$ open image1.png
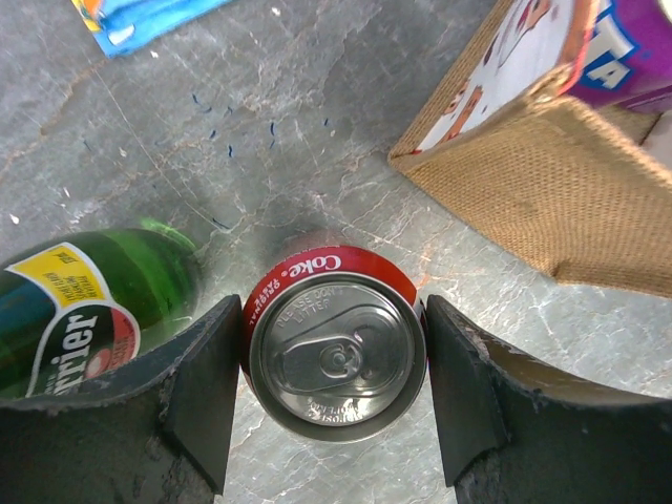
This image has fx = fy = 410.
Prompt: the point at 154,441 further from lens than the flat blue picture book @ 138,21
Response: No.

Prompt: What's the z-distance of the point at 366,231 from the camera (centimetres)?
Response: Roughly 24.9 cm.

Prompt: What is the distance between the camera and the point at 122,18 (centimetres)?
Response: Roughly 21.3 cm.

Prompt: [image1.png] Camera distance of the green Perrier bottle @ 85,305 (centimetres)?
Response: Roughly 12.7 cm.

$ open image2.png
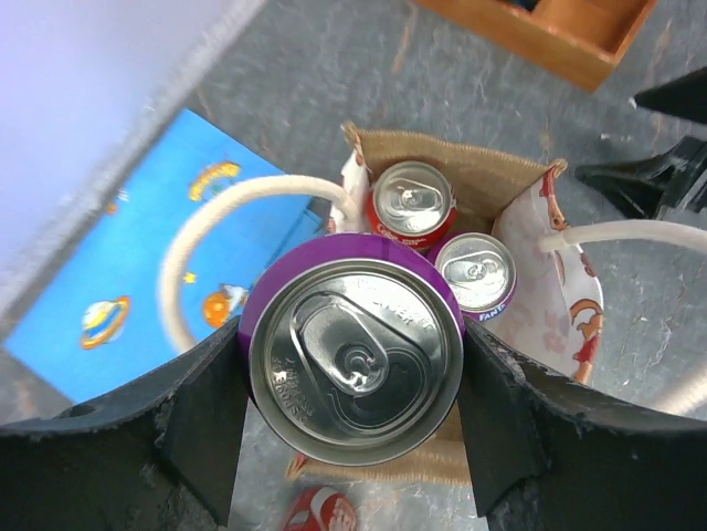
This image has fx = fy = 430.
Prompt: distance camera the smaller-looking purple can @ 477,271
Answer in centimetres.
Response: Roughly 28.9 cm.

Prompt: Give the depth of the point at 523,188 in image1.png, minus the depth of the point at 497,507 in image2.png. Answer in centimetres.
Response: 7.4 cm.

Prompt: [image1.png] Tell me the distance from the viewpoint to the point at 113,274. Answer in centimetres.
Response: Roughly 14.4 cm.

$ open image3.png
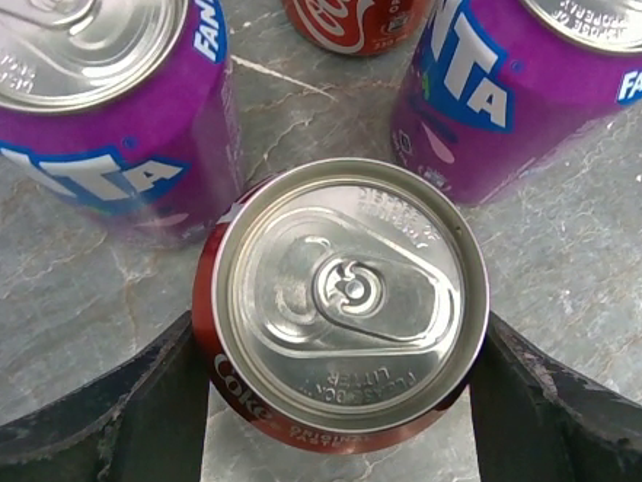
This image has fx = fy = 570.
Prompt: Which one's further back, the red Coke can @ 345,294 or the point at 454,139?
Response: The point at 454,139.

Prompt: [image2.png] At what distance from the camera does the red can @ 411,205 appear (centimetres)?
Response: Roughly 29.8 cm.

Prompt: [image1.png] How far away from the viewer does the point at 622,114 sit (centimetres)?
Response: Roughly 25.4 cm.

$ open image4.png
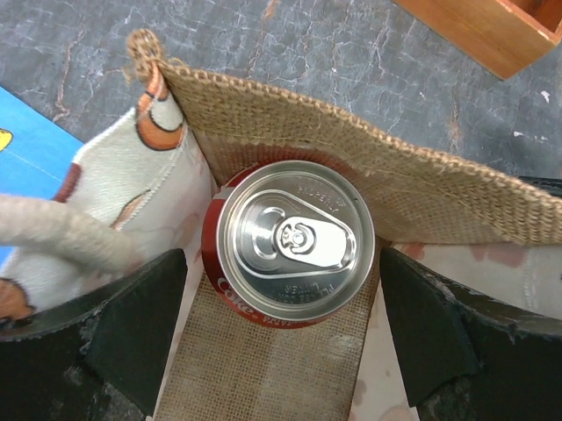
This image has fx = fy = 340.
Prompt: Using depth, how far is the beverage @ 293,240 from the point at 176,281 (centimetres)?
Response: Roughly 5.4 cm.

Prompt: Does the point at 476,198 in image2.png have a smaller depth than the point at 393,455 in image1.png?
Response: No.

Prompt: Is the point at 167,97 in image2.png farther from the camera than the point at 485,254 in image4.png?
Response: Yes.

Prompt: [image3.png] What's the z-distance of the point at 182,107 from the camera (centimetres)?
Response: Roughly 12.8 cm.

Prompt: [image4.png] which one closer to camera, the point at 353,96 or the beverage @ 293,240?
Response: The beverage @ 293,240.

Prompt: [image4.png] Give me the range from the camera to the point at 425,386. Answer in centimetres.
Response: Roughly 9.9 cm.

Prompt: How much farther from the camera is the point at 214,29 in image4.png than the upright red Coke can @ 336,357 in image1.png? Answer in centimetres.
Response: 12.1 cm.

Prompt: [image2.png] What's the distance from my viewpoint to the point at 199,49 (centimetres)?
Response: Roughly 44.1 cm.

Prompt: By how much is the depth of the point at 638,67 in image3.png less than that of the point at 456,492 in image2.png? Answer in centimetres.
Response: 23.7 cm.

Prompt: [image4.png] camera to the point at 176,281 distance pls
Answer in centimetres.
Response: Roughly 13.5 cm.

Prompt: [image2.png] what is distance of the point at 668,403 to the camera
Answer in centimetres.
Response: Roughly 37.1 cm.

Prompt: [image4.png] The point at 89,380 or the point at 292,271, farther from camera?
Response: The point at 292,271.

